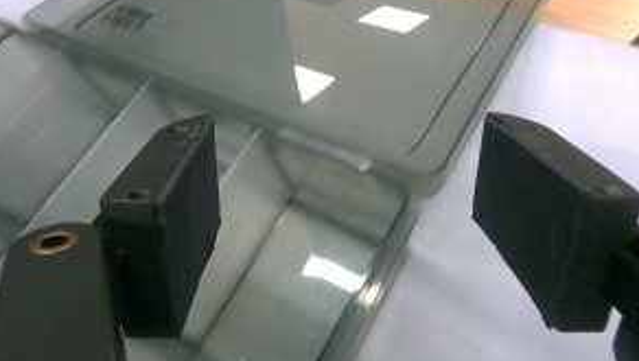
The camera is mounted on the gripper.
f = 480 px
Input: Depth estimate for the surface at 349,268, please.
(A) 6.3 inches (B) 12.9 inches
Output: A
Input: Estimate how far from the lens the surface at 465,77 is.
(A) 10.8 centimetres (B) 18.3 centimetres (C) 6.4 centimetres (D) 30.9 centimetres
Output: B
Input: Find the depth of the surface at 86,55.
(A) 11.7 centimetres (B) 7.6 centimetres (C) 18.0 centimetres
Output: C
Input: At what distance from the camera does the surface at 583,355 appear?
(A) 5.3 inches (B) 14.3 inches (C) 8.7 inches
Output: A
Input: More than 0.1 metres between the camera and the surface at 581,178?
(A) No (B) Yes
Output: A
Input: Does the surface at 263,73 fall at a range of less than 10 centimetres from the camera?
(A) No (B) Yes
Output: A
